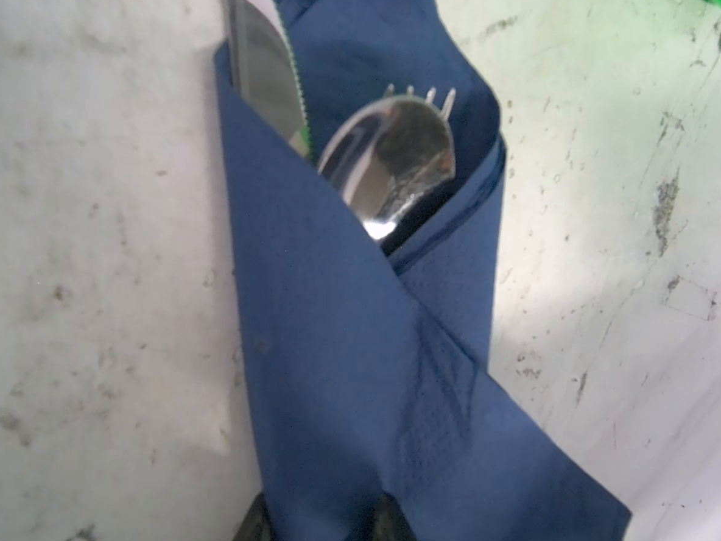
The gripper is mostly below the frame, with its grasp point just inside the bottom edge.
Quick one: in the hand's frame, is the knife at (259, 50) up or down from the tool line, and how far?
up by 9.0 cm
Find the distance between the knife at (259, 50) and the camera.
7.6 cm
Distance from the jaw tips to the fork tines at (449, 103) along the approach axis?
4.3 cm
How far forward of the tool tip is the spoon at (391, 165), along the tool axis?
3.0 cm
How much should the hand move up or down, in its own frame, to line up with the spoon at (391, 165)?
up by 6.9 cm
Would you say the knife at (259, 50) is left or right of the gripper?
left
